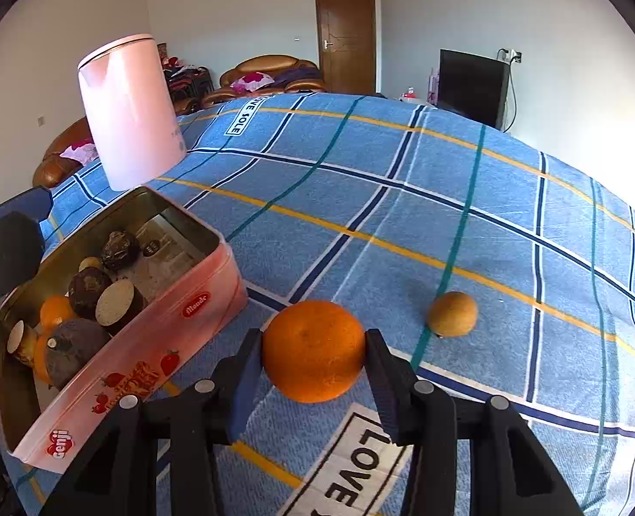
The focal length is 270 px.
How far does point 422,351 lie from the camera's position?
12.9 cm

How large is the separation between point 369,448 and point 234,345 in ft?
0.292

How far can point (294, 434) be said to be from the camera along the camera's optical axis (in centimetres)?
10.2

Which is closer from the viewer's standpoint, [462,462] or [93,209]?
[462,462]

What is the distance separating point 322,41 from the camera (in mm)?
2963

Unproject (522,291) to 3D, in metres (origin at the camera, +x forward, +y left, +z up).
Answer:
(0.148, -0.147, -0.023)

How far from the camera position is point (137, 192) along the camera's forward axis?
0.632 ft

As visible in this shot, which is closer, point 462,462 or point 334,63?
point 462,462

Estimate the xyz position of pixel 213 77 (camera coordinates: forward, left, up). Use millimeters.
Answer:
(3120, 1543, 2748)

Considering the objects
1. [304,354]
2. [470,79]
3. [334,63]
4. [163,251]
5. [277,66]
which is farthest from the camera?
[334,63]

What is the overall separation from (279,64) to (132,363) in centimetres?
378.3

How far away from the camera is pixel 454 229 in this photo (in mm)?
195

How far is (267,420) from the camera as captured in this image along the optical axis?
10.6 cm

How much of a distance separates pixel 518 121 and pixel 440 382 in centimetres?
156.7

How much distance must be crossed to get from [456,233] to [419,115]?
0.154 meters

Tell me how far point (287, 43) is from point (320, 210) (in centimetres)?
411.5

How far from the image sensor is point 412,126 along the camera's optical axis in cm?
25.2

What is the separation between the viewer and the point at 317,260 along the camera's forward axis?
177 mm

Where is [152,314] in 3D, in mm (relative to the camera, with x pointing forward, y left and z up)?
(101, 74, -25)

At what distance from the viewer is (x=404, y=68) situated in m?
2.444

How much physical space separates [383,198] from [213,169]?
0.667ft

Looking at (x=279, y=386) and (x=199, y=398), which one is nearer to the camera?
(x=199, y=398)

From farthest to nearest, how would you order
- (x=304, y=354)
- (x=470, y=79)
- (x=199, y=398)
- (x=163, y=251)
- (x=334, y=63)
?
(x=334, y=63) > (x=470, y=79) > (x=163, y=251) > (x=304, y=354) > (x=199, y=398)
